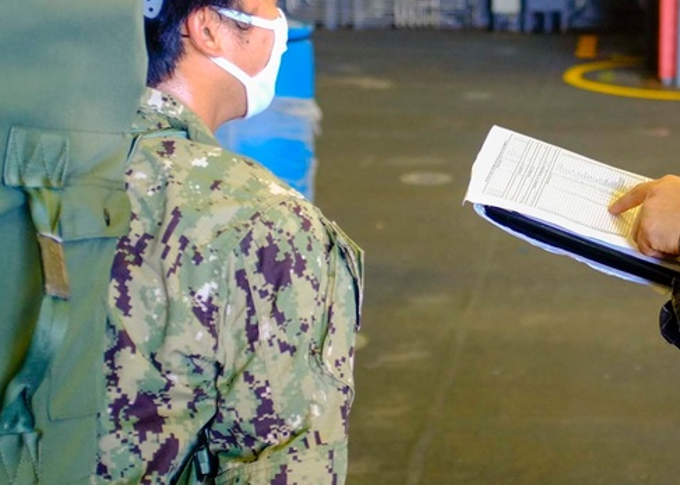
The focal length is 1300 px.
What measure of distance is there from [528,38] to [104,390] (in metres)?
13.9

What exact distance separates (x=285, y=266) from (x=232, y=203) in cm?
10

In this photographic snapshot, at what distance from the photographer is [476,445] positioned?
4477 millimetres

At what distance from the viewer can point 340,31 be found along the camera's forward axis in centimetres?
1590

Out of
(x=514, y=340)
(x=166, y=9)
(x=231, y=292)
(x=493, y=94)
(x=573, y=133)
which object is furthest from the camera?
(x=493, y=94)

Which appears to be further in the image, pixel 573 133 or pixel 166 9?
pixel 573 133

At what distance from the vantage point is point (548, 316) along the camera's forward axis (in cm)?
570

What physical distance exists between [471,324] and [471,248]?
120cm

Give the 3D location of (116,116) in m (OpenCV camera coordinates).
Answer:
(-0.23, -0.13, 1.37)

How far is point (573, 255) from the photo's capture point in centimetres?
191

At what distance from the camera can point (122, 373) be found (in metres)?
1.60

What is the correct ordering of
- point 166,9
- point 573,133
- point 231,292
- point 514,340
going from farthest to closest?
point 573,133, point 514,340, point 166,9, point 231,292

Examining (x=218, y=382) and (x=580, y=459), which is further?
(x=580, y=459)

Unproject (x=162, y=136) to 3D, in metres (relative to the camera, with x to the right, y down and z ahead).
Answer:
(-0.23, -0.14, 1.68)

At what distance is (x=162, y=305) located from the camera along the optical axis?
5.22 ft

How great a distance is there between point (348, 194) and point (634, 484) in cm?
395

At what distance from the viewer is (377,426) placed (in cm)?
467

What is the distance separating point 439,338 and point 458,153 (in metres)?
3.56

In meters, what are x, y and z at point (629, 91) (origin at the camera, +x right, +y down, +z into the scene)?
(2.49, -1.30, 11.04)

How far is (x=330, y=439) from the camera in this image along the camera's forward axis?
1642 mm

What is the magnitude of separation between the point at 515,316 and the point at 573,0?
10.6 meters

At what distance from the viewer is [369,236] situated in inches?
274

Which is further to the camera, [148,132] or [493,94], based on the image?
[493,94]
